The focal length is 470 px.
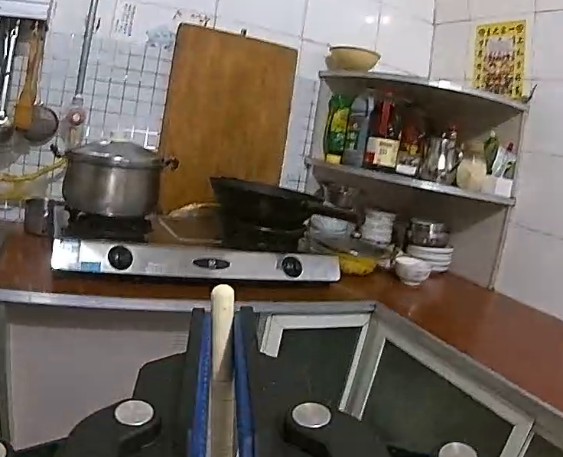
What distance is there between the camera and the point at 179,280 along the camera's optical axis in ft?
3.471

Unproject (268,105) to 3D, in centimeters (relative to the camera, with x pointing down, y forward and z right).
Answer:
(-41.6, 156.1, -4.1)

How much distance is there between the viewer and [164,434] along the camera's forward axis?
7.3cm

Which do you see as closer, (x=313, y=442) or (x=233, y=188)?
(x=313, y=442)

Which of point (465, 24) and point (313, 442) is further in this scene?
point (465, 24)

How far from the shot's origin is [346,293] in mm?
1232

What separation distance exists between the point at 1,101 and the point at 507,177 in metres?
1.588

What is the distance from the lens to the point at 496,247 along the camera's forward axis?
5.000ft

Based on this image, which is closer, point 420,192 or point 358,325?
point 358,325

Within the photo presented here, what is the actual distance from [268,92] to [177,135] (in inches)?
13.74

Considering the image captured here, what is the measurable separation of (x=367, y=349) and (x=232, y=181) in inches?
22.90

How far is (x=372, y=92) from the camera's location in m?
1.570

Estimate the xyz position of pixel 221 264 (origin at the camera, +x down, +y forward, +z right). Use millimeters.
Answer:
(82, 1081, -137)

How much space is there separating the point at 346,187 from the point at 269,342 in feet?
2.444

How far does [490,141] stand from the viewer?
1.493 metres

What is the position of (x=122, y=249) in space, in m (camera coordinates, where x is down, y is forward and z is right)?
(0.047, 0.971, -0.338)

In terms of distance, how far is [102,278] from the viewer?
98.2cm

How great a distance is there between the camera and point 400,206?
181.6cm

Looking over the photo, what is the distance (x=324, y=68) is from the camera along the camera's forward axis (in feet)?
5.409

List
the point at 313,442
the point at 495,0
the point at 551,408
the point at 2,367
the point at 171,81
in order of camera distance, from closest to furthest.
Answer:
the point at 313,442 → the point at 551,408 → the point at 2,367 → the point at 171,81 → the point at 495,0

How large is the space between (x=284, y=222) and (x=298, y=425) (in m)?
1.188

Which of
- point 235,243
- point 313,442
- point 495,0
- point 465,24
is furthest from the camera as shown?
point 465,24

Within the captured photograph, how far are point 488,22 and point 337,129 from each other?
748 mm
